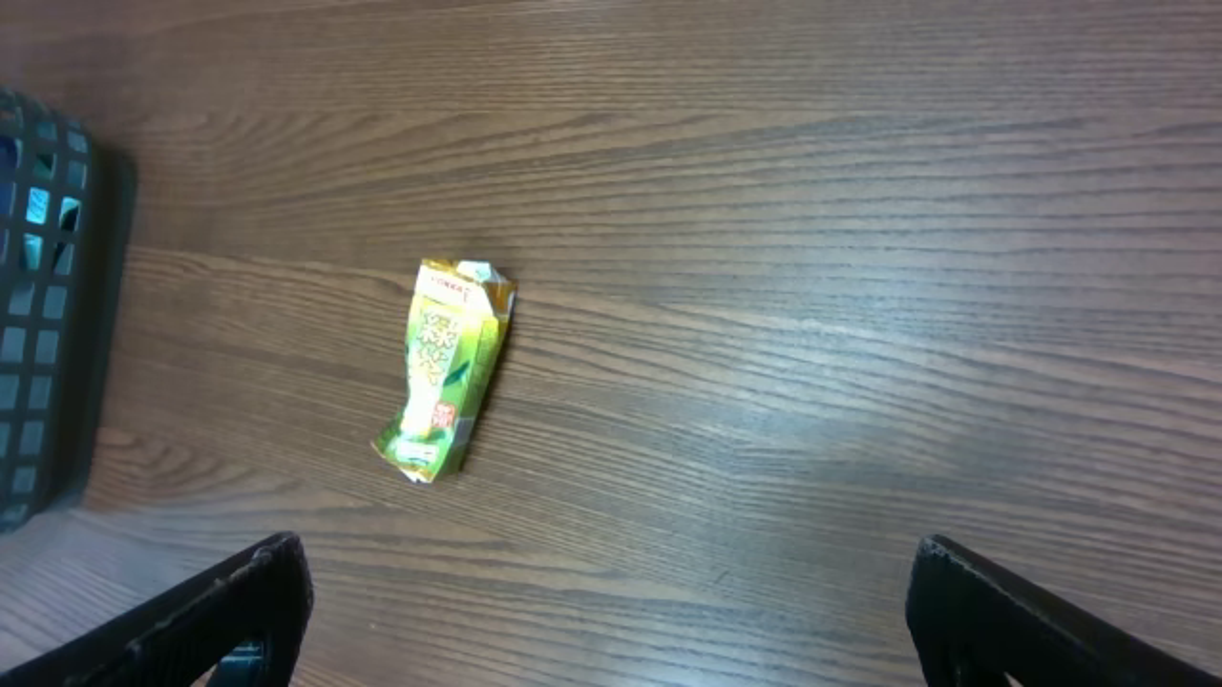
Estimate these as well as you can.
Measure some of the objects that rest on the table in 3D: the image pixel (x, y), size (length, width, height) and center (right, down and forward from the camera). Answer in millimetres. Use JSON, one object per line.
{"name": "green juice pouch", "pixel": [459, 315], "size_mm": [136, 52, 49], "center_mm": [-99, 18, 394]}

